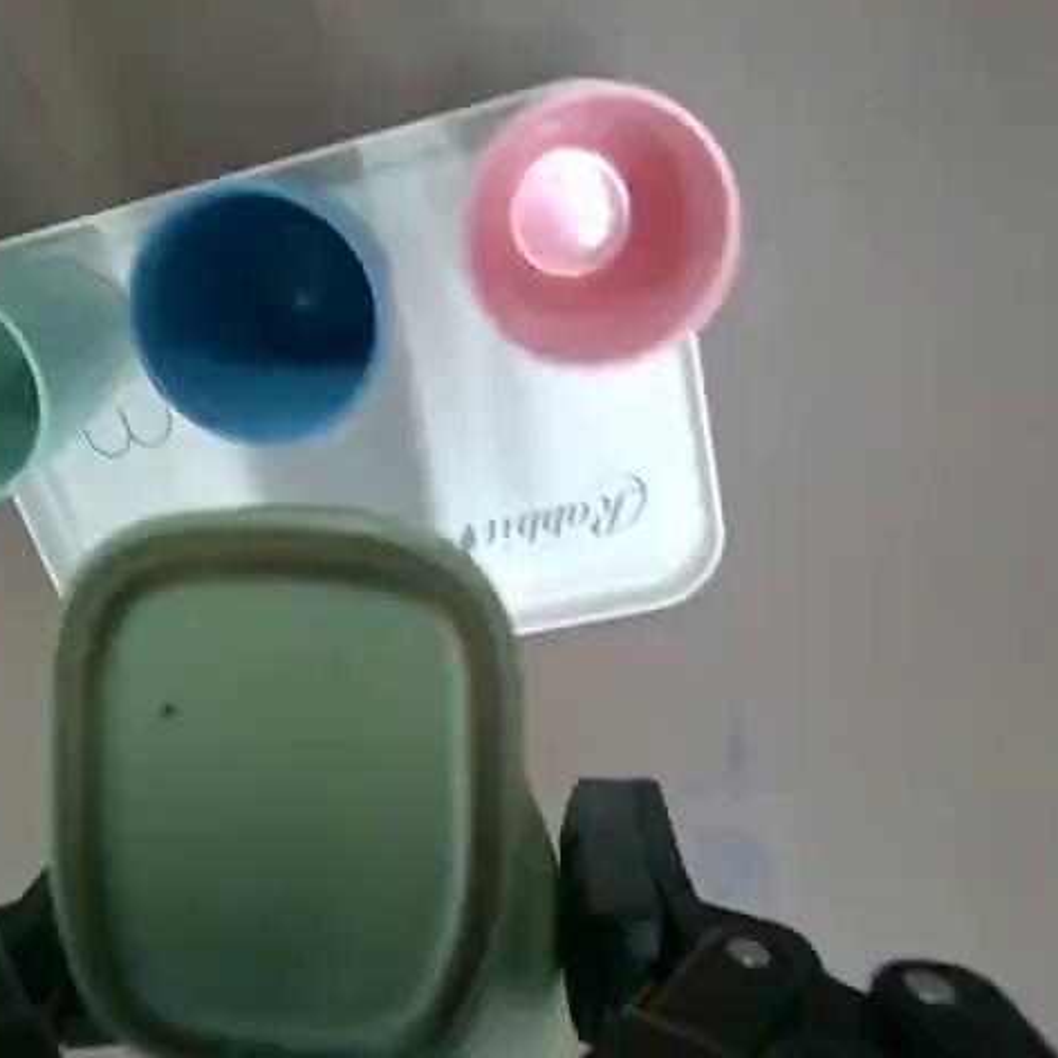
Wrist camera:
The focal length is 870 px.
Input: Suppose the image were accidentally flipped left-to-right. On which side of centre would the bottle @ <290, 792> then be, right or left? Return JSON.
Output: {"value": "right"}
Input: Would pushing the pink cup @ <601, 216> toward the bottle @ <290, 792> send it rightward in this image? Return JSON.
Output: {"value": "no"}
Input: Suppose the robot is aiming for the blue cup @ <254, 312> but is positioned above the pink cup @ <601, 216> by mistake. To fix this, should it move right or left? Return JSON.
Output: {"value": "left"}
